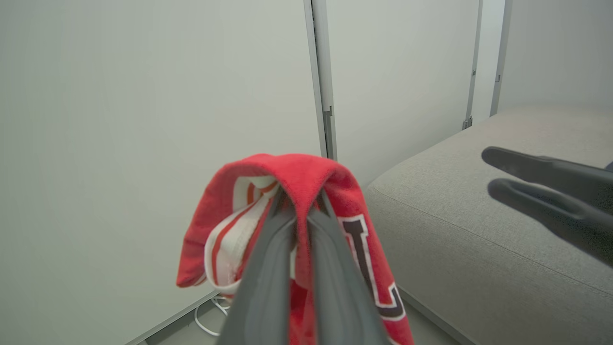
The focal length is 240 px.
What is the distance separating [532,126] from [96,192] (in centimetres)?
125.6

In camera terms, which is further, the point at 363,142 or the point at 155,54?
the point at 363,142

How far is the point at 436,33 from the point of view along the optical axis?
1.011 m

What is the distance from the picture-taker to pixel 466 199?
463 millimetres

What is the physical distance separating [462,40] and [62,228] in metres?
1.648

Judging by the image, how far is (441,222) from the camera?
454mm

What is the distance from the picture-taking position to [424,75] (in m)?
1.044

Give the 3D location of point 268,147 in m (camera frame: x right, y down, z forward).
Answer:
(-0.111, -0.050, 0.687)

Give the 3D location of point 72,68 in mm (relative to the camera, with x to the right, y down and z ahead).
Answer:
(-425, -176, 402)

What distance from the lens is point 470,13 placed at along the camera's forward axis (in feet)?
3.731

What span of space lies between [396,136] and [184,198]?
872mm

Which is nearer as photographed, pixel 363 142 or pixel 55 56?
pixel 55 56

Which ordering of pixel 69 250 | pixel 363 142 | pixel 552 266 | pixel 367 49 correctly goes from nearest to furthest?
pixel 552 266 → pixel 69 250 → pixel 367 49 → pixel 363 142

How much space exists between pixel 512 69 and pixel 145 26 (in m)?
1.518

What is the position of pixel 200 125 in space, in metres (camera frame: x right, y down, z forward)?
(-0.255, -0.095, 0.561)

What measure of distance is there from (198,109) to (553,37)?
1.454 m

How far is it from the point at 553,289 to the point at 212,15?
78.9 centimetres

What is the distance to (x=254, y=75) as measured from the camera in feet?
1.996

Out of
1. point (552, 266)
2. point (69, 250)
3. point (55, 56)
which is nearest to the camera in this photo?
point (552, 266)

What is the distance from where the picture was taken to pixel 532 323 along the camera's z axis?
332 mm

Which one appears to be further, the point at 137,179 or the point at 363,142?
the point at 363,142

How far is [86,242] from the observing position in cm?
47.8

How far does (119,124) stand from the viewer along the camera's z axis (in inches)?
18.37
